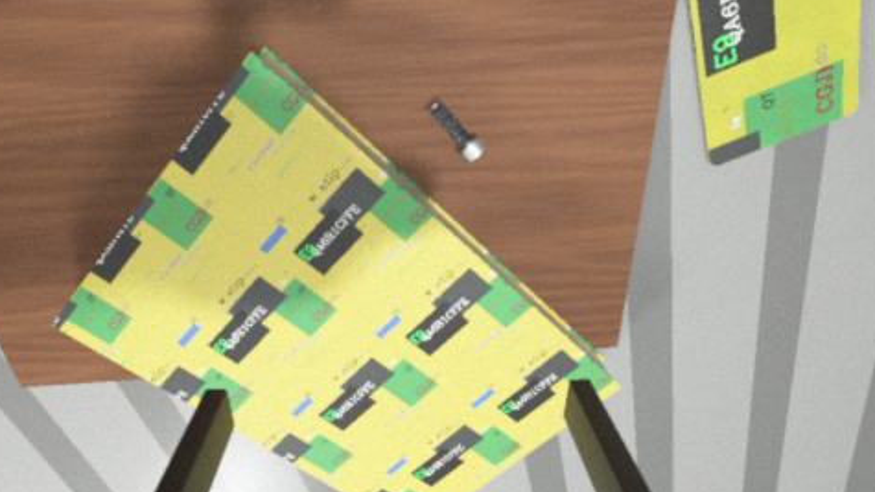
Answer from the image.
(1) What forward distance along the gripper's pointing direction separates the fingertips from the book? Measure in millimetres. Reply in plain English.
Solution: About 100 mm along the axis.
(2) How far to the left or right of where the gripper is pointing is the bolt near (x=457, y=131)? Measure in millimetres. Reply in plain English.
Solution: 22 mm to the right or so.
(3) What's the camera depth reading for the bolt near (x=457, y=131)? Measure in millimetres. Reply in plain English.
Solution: I'd estimate 182 mm.
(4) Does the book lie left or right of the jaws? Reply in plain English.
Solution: Left for the book.
